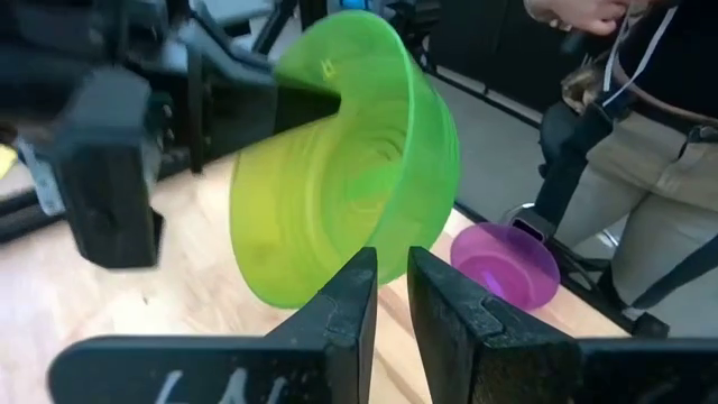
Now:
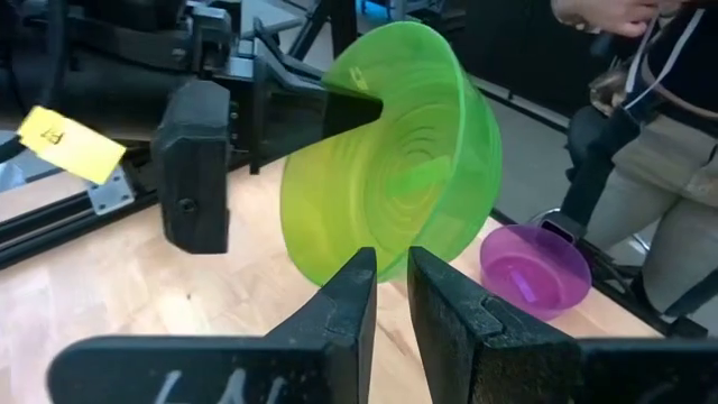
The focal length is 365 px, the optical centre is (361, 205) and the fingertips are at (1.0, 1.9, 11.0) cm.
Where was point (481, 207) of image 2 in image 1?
[440, 210]
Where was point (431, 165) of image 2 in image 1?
[389, 166]
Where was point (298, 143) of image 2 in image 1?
[245, 140]
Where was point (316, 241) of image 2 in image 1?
[269, 246]
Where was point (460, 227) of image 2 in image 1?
[418, 230]
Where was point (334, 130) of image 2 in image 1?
[286, 127]
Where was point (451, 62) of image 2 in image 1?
[403, 57]
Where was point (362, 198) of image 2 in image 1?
[319, 199]
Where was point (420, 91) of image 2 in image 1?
[377, 85]
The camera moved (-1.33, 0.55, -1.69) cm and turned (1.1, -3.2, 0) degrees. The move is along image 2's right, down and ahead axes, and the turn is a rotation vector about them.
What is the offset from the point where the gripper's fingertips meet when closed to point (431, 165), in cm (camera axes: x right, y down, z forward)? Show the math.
Match in image 1: (389, 166)
Lens distortion: small
With the camera's turn undone = (389, 166) rotated by (-1.1, 3.2, 0) degrees = (410, 173)
Disparity in x = 410 − 431 = -21 px
Pixels from centre = 410 − 361 = 49 px
Depth = (focal length × move right − pixels from centre × move ahead) / disparity = (365 × (-1.33) − 49 × (-1.69)) / (-21) = (-485.45 − (-82.81)) / (-21) = -402.64 / (-21) = 19.2 cm
Right of the camera = (x − centre x) × depth / focal length = (431 − 361) × 19.2 / 365 = 3.7 cm
Down from the camera = (y − centre y) × depth / focal length = (165 − 205) × 19.2 / 365 = -2.1 cm
Offset = (right, down, depth) − fingertips = (3.7, -2.1, 19.2) − (1.0, 1.9, 11.0) = (2.7, -4.0, 8.2) cm
If I closed now, would that point be between the fingertips? no
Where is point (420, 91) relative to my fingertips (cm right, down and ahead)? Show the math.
Match in image 1: (377, 85)
Lens distortion: small
With the camera's turn undone = (377, 85) rotated by (-1.1, 3.2, 0) degrees = (397, 92)
Disparity in x = 397 − 420 = -23 px
Pixels from centre = 397 − 361 = 36 px
Depth = (focal length × move right − pixels from centre × move ahead) / disparity = (365 × (-1.33) − 36 × (-1.69)) / (-23) = (-485.45 − (-60.84)) / (-23) = -424.61 / (-23) = 18.5 cm
Right of the camera = (x − centre x) × depth / focal length = (420 − 361) × 18.5 / 365 = 3.0 cm
Down from the camera = (y − centre y) × depth / focal length = (91 − 205) × 18.5 / 365 = -5.8 cm
Offset = (right, down, depth) − fingertips = (3.0, -5.8, 18.5) − (1.0, 1.9, 11.0) = (2.0, -7.7, 7.5) cm
If I closed now, would that point be between the fingertips? no
